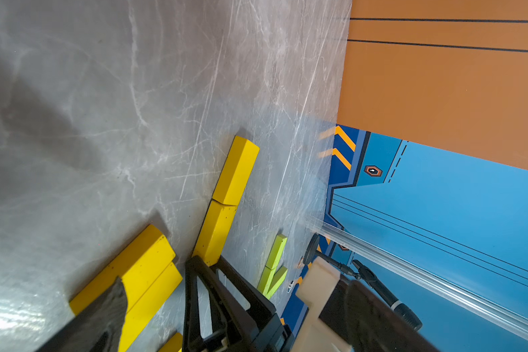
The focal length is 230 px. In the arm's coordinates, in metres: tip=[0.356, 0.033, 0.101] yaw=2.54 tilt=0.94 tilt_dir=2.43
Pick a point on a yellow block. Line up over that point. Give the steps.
Yellow block: at (244, 151)
Going straight down, the gripper lands at: (124, 208)
Offset right in the image ≈ 0.109 m
Offset up in the image ≈ -0.007 m (measured in the arm's xy plane; from this camera angle, the point appears above the landing spot)
Image right, in the arm's axes = (cos(yaw), sin(yaw)) = (cos(2.54), sin(2.54)) = (-0.824, 0.566)
Image up, in the arm's axes = (-sin(yaw), cos(yaw)) = (-0.566, -0.824)
Move = offset right * image right + offset up * image up = 0.109 * (-0.824, 0.566) + (-0.007) * (-0.566, -0.824) = (-0.086, 0.067) m
Goal = tip + move = (0.356, 0.033) + (-0.086, 0.067) = (0.270, 0.100) m
Length of the move = sqrt((-0.086)^2 + 0.067^2) = 0.109 m
Lined up before moving (within 0.02 m)? 0.109 >= 0.02, so no
